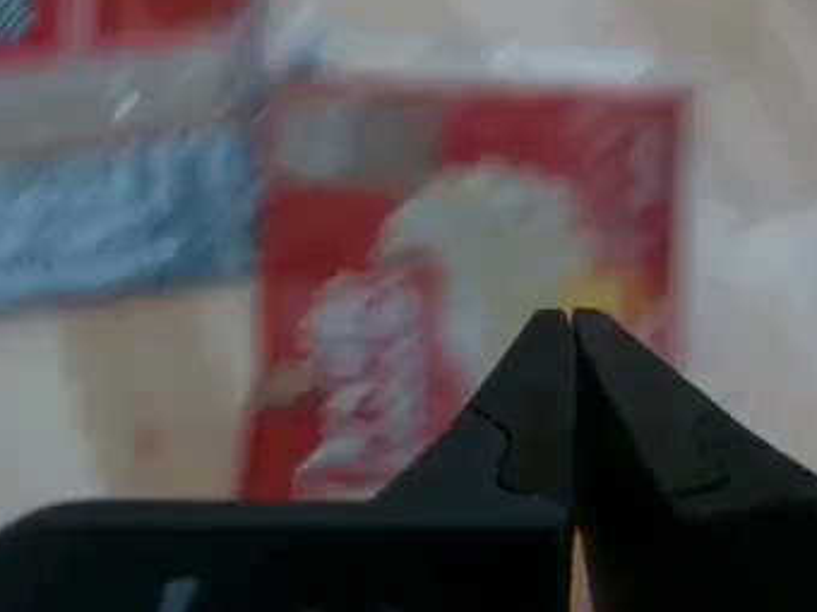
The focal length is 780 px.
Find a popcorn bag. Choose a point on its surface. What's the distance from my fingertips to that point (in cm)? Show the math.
Where the fingertips would meet: at (558, 345), depth ≈ 10.9 cm
Popcorn bag: at (472, 205), depth ≈ 20.7 cm
Ahead = object depth - fingertip depth = 20.7 - 10.9 = 9.8 cm
Right of the fingertips ≈ -1.3 cm
Down from the fingertips ≈ -2.1 cm
Total distance = √(ahead² + right² + down²) = √(9.8² + (-1.3)² + (-2.1)²) = 10.1 cm
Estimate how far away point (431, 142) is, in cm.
21.2
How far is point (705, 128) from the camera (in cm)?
20.6
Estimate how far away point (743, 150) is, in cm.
20.4
